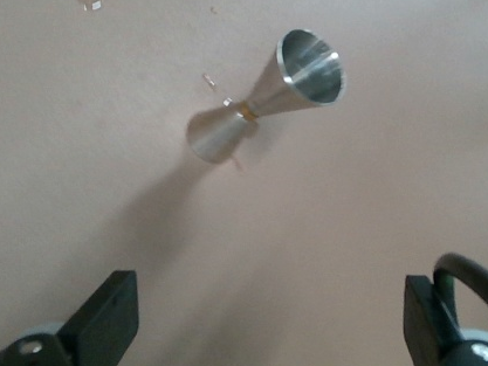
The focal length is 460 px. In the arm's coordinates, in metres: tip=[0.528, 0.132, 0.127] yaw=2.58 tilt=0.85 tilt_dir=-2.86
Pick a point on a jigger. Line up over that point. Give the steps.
Jigger: pixel (302, 76)
Going straight down, the gripper lands at: (141, 326)
Offset right in the picture ≈ 0.043 m
Offset up in the picture ≈ 0.135 m
Picture right, in the arm's axes = (cos(yaw), sin(yaw)) = (cos(2.58), sin(2.58)) = (-0.846, 0.533)
Picture up, in the arm's axes = (-sin(yaw), cos(yaw)) = (-0.533, -0.846)
Move = offset right × picture right + offset up × picture up = 0.043 × (-0.846, 0.533) + 0.135 × (-0.533, -0.846) = (-0.108, -0.091) m
Goal = tip + move = (0.528, 0.132) + (-0.108, -0.091) = (0.420, 0.041) m
Distance to move = √((-0.108)² + (-0.091)²) = 0.141 m
Lined up already (within 0.02 m)? 0.141 ≥ 0.02, so no
